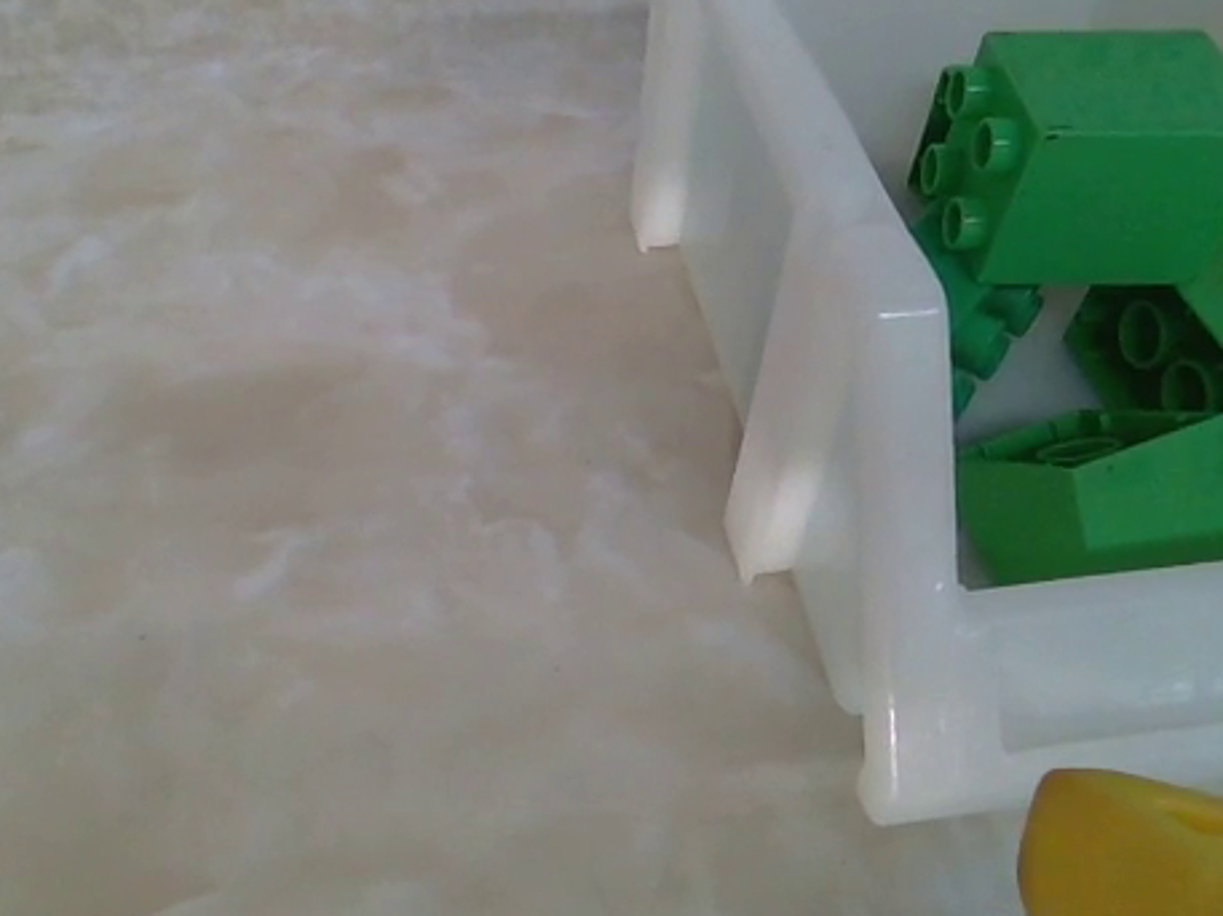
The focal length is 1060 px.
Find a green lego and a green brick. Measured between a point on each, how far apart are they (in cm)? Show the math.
Green lego: pixel (1079, 156), depth: about 16.6 cm
Green brick: pixel (1221, 344), depth: about 17.6 cm
Gap in the image plane: about 4.1 cm
Depth gap = 17.6 - 16.6 = 1.0 cm
Distance = sqrt(gap in the image plane^2 + depth gap^2) = sqrt(4.1^2 + 1.0^2) = 4.2 cm
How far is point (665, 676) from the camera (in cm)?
17.6
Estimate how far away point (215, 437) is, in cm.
21.3
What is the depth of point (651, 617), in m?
0.183
